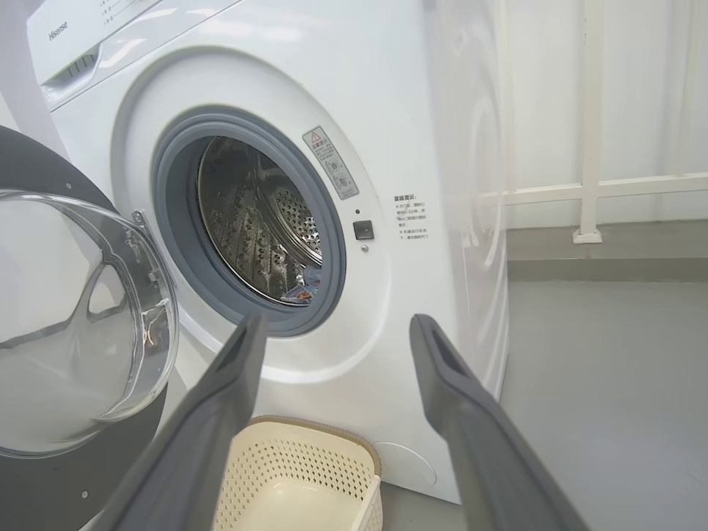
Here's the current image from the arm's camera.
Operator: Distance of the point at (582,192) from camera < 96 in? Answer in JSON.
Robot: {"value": true}
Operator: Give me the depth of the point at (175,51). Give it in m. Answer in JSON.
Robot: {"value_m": 0.411}
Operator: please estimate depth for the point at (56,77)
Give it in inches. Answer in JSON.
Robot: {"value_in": 20.5}
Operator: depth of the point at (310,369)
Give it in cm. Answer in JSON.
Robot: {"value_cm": 57.1}
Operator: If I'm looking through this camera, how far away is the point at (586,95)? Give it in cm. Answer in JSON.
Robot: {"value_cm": 105.8}
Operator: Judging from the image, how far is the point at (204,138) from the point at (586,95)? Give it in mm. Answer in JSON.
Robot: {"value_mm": 1049}
